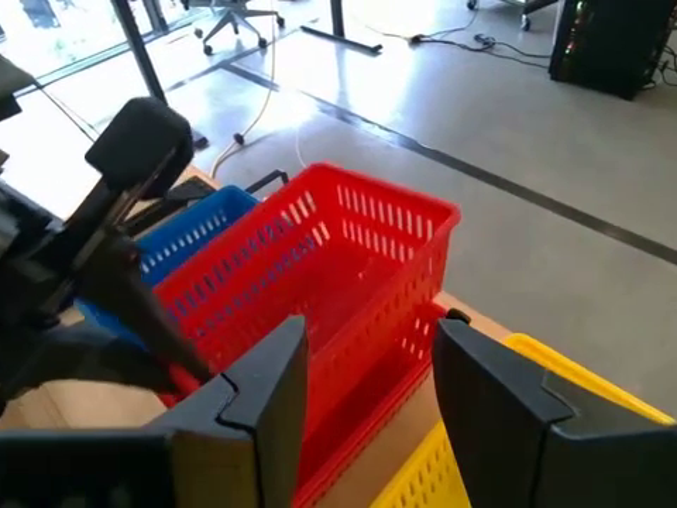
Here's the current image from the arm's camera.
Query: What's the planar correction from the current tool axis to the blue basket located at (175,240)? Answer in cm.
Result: left by 14.9 cm, then down by 7.5 cm
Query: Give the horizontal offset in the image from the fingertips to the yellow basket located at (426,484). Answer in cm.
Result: right by 4.9 cm
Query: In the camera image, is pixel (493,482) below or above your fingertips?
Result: below
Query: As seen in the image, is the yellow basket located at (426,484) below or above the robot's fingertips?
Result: below
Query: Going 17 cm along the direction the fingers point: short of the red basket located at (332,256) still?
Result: yes
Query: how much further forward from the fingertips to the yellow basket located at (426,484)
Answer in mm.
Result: ~121 mm
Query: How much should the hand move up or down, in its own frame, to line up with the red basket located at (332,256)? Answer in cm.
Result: down by 8.4 cm
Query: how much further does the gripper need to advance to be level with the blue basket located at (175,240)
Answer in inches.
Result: ~11.5 in
